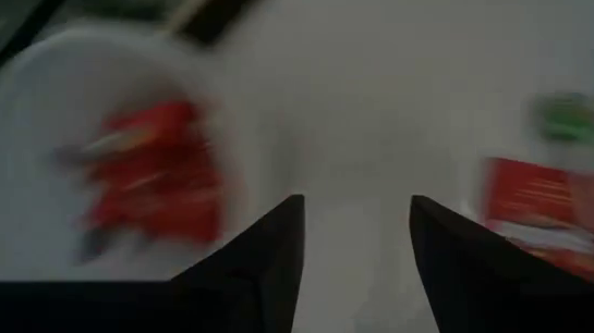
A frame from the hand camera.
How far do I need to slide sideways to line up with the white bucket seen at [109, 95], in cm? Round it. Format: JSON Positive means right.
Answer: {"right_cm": -14}
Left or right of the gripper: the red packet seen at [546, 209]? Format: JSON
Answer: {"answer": "right"}
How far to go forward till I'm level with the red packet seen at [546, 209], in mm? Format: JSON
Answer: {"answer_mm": 113}
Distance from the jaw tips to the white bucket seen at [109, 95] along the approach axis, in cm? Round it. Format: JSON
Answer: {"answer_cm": 11}
